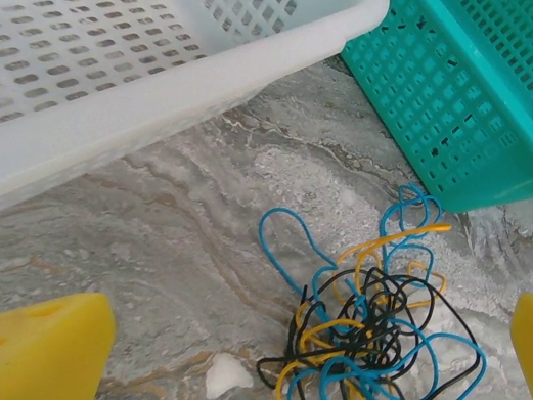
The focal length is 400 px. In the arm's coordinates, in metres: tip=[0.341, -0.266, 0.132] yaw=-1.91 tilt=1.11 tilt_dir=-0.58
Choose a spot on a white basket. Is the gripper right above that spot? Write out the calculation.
White basket: pixel (179, 72)
Going straight down, the gripper lands at: (204, 376)
Offset right in the image ≈ -0.041 m
Offset up in the image ≈ 0.068 m
Image right, in the arm's axes = (cos(yaw), sin(yaw)) = (cos(-1.91), sin(-1.91)) = (-0.333, -0.943)
Image up, in the arm's axes = (-sin(yaw), cos(yaw)) = (0.943, -0.333)
Move = offset right × image right + offset up × image up = -0.041 × (-0.333, -0.943) + 0.068 × (0.943, -0.333) = (0.078, 0.016) m
Target = tip + move = (0.341, -0.266) + (0.078, 0.016) = (0.419, -0.250) m
Length of the move = √(0.078² + 0.016²) = 0.080 m
Lined up (within 0.02 m)? 0.080 ≥ 0.02, so no
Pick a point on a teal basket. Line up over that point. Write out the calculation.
Teal basket: pixel (464, 93)
Going straight down, the gripper lands at: (204, 376)
Offset right in the image ≈ 0.107 m
Offset up in the image ≈ 0.138 m
Image right, in the arm's axes = (cos(yaw), sin(yaw)) = (cos(-1.91), sin(-1.91)) = (-0.333, -0.943)
Image up, in the arm's axes = (-sin(yaw), cos(yaw)) = (0.943, -0.333)
Move = offset right × image right + offset up × image up = 0.107 × (-0.333, -0.943) + 0.138 × (0.943, -0.333) = (0.095, -0.147) m
Target = tip + move = (0.341, -0.266) + (0.095, -0.147) = (0.436, -0.413) m
Length of the move = √(0.095² + (-0.147)²) = 0.175 m
Lined up to begin with (within 0.02 m)? 0.175 ≥ 0.02, so no
